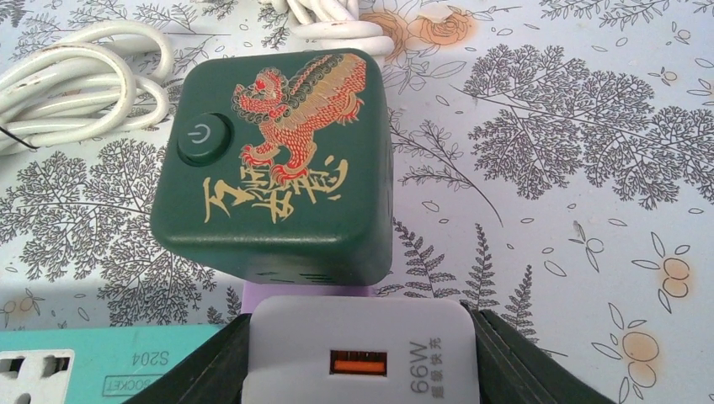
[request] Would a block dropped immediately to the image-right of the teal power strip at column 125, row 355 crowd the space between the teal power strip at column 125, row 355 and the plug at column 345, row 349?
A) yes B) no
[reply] A
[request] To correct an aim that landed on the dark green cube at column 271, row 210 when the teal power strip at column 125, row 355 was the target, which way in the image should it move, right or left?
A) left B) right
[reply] A
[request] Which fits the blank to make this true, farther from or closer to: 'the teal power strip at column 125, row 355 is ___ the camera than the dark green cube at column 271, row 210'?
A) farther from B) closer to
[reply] A
